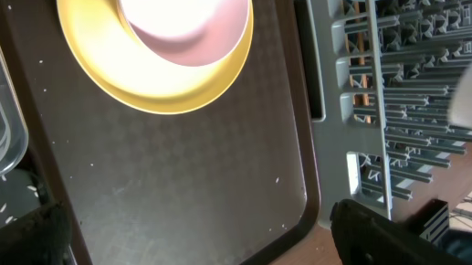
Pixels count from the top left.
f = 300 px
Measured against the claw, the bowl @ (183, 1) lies left.
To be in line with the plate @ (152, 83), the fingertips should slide 4.4 centimetres to the left.
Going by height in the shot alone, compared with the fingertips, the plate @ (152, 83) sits higher.
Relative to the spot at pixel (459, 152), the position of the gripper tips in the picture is lower.
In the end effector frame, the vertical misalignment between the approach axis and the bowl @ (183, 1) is 4.1 centimetres up.
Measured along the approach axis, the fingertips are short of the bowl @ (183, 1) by 23.3 centimetres.
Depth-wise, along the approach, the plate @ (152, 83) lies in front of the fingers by 19.0 centimetres.
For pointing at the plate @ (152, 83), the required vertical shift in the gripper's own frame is down.
